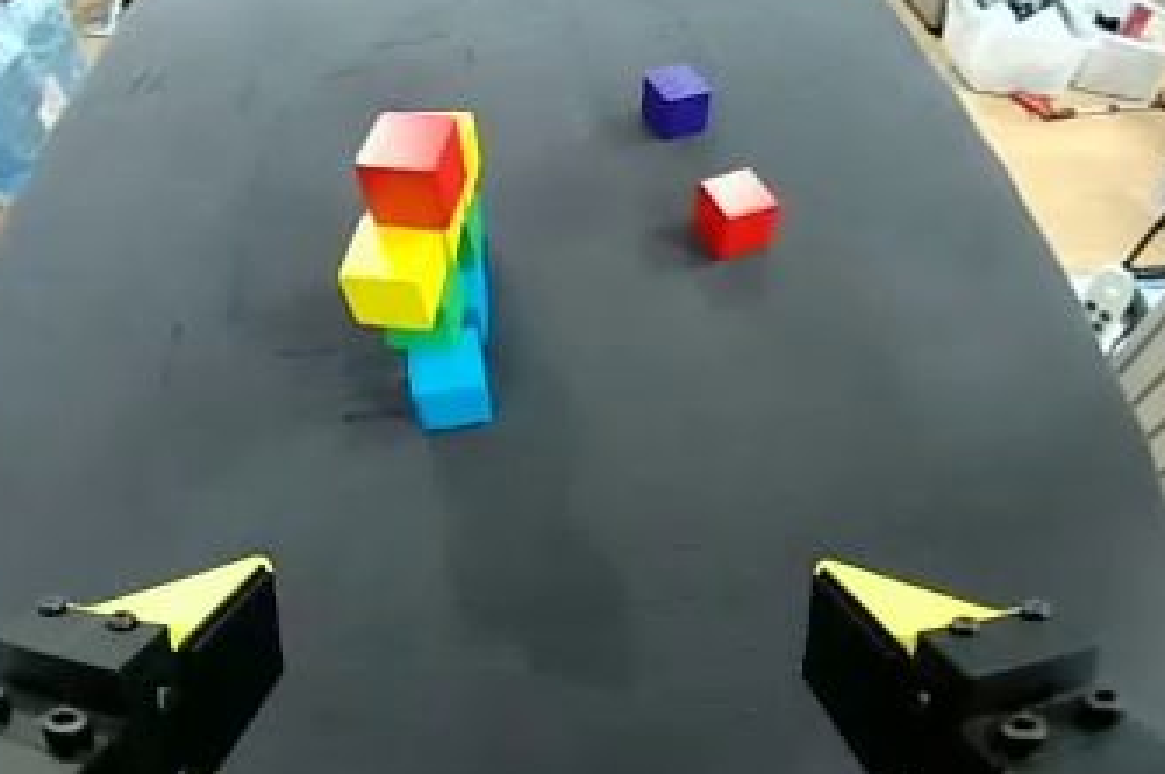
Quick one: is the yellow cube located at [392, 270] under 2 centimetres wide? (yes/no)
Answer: No
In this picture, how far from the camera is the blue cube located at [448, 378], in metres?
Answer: 0.295 metres
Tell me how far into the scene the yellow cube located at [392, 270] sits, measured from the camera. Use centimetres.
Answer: 25.5 centimetres
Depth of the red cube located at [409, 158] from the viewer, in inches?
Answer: 9.7 inches
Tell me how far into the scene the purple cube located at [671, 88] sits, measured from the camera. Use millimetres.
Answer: 406 millimetres
